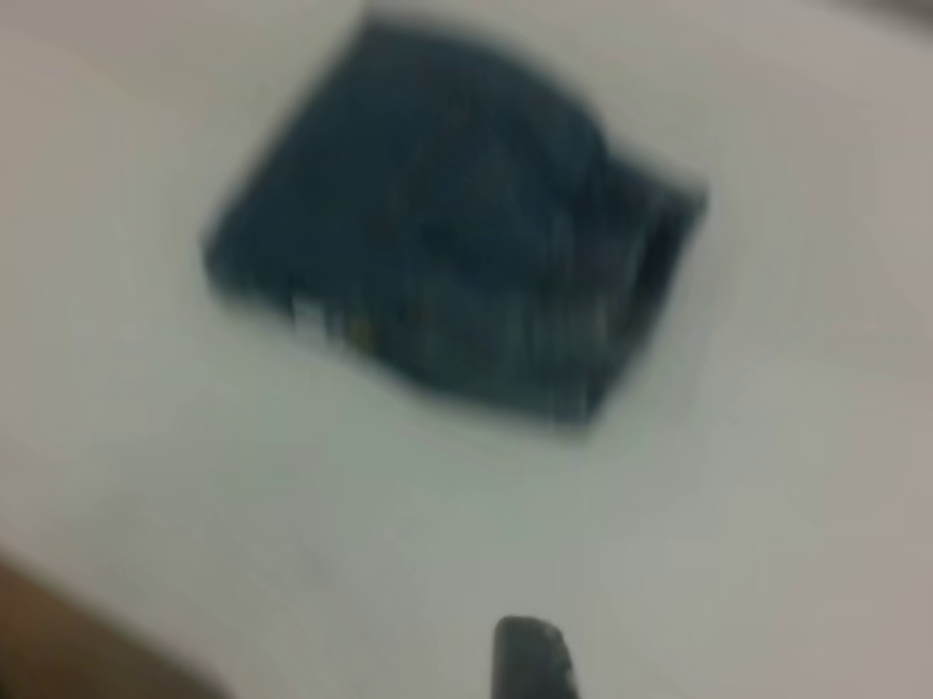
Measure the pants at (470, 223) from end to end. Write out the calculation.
True size ≈ 23.0 cm
Endpoints: (281, 133), (656, 312)
Size in the image = √((656 − 281)² + (312 − 133)²) = 416 px
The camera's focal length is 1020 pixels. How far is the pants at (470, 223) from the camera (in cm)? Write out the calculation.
Depth = focal length × true size ÷ size in the image = 1020 × 23.0 ÷ 416 = 56.4 cm
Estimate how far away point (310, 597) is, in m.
0.54
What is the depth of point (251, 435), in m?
0.57
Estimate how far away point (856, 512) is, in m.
0.53
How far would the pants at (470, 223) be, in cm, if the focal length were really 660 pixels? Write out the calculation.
Depth = focal length × true size ÷ size in the image = 660 × 23.0 ÷ 416 = 36.5 cm
